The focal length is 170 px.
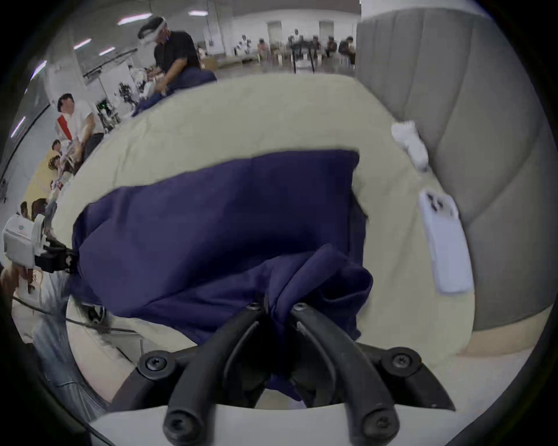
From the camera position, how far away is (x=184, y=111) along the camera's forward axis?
382 millimetres

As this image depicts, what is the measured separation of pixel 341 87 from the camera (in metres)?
0.390

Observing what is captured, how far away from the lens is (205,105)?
14.77 inches

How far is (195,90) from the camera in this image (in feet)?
1.714

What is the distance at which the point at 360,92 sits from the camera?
1.247 ft

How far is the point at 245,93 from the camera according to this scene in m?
0.384
